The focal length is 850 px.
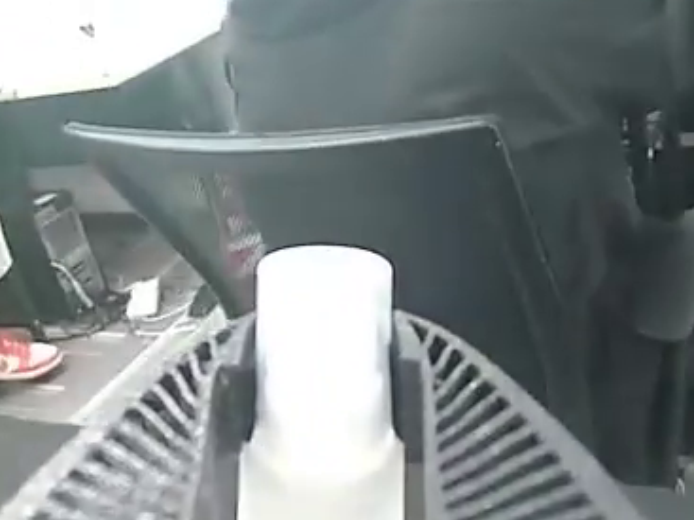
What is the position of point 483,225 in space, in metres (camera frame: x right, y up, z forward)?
(0.104, 0.026, 0.649)

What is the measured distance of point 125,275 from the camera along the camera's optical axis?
2.662 metres

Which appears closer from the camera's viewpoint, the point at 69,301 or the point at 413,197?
the point at 413,197

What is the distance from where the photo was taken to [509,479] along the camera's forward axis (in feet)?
0.320

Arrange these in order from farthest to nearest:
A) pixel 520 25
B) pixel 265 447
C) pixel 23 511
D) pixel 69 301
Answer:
1. pixel 69 301
2. pixel 520 25
3. pixel 265 447
4. pixel 23 511

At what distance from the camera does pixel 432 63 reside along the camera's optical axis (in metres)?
0.645

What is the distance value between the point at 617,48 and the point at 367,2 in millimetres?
198

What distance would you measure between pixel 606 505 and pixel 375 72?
0.611 metres

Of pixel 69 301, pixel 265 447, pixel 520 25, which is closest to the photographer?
pixel 265 447

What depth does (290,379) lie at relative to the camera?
12.8 centimetres

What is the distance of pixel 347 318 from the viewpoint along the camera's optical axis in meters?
0.127

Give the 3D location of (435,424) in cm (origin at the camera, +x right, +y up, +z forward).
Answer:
(1.1, -2.1, 10.9)

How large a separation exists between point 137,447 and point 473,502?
3.9cm

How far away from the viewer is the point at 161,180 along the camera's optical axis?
815mm

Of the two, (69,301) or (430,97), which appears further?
(69,301)

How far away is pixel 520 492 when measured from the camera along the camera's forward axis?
0.095m

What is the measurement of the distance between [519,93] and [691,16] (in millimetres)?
148

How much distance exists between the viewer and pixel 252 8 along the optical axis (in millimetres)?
712

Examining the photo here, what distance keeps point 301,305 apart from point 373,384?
1.7 cm

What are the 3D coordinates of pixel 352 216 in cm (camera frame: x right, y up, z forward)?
(0.5, 3.5, 68.5)

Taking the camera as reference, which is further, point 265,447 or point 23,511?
point 265,447

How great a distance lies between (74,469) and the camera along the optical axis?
0.324ft

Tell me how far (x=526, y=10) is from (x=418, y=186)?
0.154 metres
